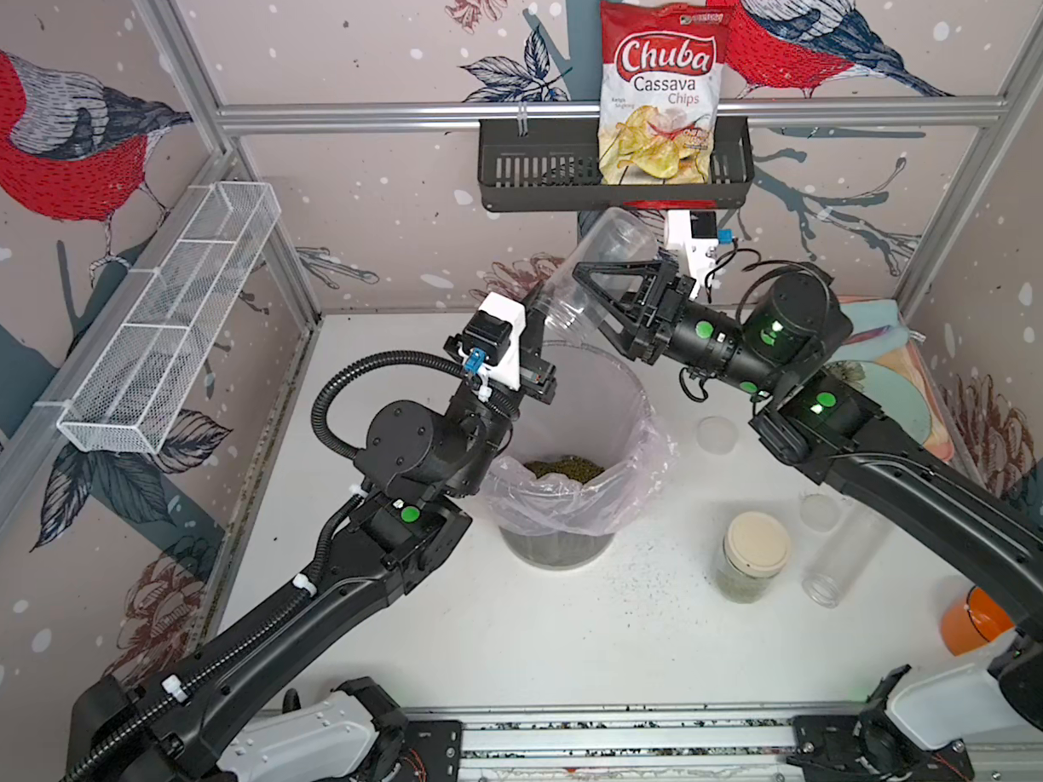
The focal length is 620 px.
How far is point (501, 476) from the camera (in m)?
0.696
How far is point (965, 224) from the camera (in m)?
1.095
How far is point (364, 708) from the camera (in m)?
0.645
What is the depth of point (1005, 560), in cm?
43.9
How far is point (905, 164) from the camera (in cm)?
106.0
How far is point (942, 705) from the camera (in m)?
0.573
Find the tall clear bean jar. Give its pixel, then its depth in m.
(846, 542), 0.919 m
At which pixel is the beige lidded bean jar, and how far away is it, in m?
(755, 545), 0.770 m
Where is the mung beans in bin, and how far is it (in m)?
(568, 465), 0.995 m
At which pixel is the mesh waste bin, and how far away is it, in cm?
(552, 550), 84.9 cm
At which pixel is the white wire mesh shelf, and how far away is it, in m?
(197, 266), 0.872 m
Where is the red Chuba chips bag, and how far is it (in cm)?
(659, 112), 88.3 cm
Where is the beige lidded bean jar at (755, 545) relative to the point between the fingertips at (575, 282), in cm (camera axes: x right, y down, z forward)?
22.4, 30.3, 18.9
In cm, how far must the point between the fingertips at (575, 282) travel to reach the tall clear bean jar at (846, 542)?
62.7
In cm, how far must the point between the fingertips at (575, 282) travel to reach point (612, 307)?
6.8
